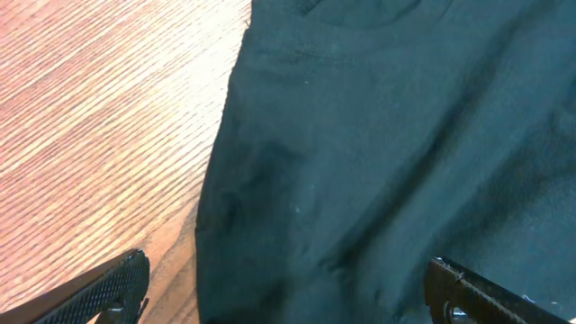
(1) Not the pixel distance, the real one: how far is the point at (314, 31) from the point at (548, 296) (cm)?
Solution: around 24.0 centimetres
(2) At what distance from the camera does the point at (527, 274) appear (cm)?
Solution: around 19.1 centimetres
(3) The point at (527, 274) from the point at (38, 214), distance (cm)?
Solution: around 32.5 centimetres
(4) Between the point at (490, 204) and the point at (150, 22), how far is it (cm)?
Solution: around 27.1 centimetres
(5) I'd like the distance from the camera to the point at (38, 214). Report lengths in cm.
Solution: around 19.0 centimetres
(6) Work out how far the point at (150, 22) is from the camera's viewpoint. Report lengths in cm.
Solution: around 20.8 centimetres
